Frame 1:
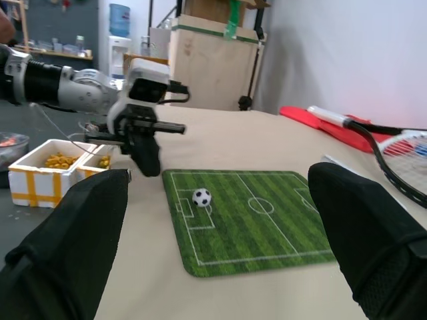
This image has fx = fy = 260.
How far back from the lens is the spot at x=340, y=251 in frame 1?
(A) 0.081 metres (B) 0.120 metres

A

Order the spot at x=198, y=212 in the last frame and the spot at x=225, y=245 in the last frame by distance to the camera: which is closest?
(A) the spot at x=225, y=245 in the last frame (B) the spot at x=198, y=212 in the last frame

A

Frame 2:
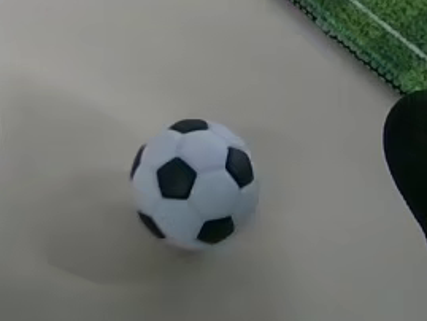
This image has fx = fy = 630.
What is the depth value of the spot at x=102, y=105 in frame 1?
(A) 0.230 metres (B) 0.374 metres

B

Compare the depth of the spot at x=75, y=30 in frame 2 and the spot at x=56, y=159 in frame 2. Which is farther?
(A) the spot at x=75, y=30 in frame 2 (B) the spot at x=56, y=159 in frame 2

A

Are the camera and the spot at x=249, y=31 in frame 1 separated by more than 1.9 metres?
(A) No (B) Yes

A

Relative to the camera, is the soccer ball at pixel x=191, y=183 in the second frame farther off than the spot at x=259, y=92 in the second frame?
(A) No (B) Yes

A

